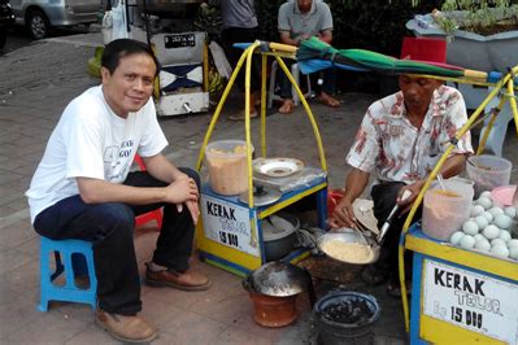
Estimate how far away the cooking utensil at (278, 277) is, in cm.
272.3
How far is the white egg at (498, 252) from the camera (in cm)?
217.0
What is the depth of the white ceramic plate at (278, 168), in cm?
334.4
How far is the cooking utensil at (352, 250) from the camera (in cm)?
285.4
